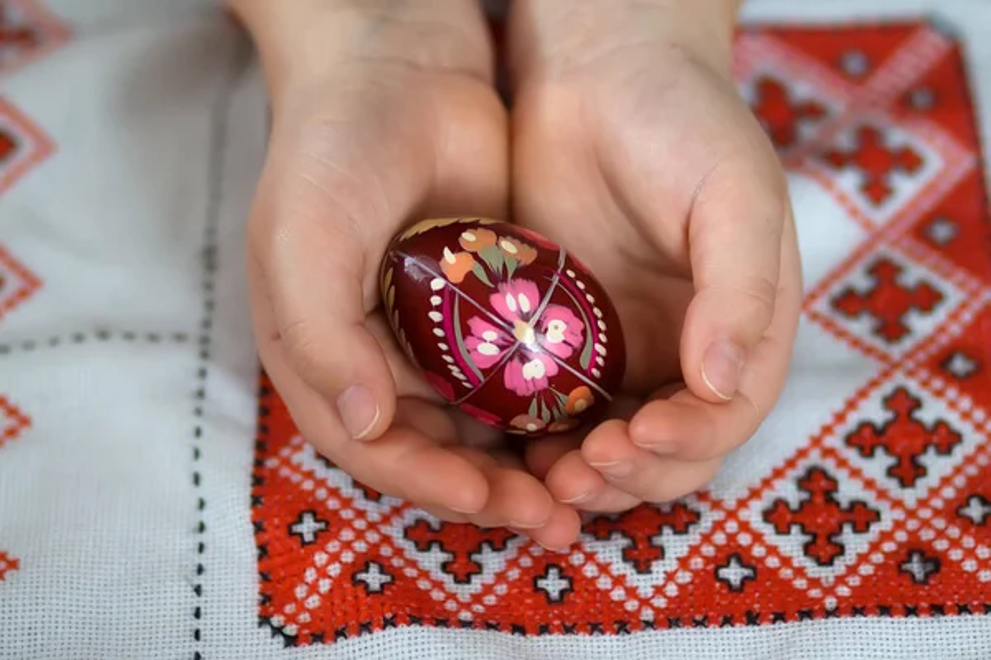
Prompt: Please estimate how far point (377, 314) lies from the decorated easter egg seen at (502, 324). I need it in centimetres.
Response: Approximately 4.0 centimeters.

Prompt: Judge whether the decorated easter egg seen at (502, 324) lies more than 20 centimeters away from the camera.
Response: Yes.

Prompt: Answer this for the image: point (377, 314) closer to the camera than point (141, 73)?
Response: Yes.

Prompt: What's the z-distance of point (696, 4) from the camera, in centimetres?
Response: Approximately 41.4 centimeters.

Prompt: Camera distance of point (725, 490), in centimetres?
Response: Approximately 37.3 centimeters.

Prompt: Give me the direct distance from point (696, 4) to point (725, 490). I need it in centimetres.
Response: Approximately 12.3 centimeters.

